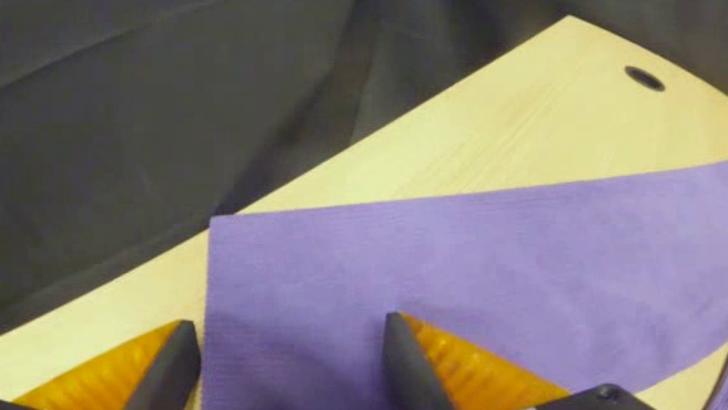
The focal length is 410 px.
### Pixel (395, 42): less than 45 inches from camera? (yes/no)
yes

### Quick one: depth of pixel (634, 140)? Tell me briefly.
It's 11 inches away.

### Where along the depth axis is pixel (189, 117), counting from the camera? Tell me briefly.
Estimated at 24 inches.

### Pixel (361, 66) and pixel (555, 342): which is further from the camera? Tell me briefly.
Pixel (361, 66) sits farther back.

